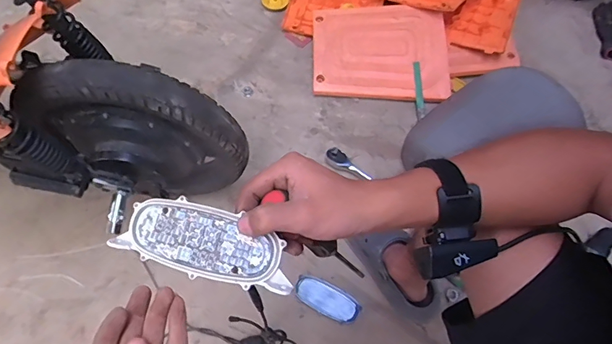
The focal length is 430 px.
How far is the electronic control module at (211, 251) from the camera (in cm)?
34.5
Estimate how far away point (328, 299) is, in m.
0.82
